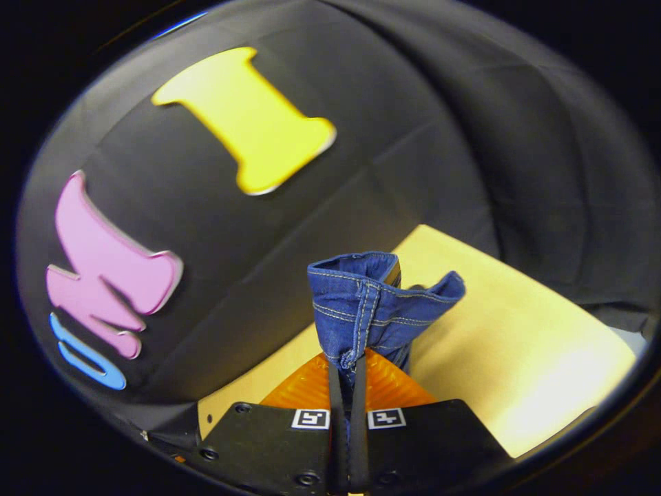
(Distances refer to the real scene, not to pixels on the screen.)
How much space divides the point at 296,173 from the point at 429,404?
35.1cm

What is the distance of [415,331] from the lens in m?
0.13

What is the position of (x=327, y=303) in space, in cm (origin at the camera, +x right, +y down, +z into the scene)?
(-0.2, 3.6, 12.3)

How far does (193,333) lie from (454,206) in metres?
0.72

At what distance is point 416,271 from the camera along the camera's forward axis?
0.41m

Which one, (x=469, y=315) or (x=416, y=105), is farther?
(x=416, y=105)

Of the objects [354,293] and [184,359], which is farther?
[184,359]

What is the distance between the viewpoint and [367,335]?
4.65 inches

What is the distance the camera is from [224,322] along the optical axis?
389 mm

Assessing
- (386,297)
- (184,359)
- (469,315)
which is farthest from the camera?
(184,359)

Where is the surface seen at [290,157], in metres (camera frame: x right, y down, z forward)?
(-0.063, -0.159, 0.312)

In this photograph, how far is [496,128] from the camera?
33.1 centimetres

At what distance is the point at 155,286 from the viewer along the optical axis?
0.29 metres

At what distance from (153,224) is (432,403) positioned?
1.276 feet

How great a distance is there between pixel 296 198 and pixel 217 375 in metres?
0.56

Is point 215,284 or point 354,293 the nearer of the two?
point 354,293

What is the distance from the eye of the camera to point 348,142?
0.34 m

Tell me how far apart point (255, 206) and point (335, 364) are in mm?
286

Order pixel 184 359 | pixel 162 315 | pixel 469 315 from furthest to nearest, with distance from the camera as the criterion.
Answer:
pixel 184 359
pixel 162 315
pixel 469 315

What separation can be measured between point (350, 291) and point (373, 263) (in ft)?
0.13

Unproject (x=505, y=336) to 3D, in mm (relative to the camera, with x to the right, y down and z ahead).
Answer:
(229, 131, 199)

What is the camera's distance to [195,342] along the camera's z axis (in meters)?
0.38

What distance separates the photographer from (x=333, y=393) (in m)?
0.08
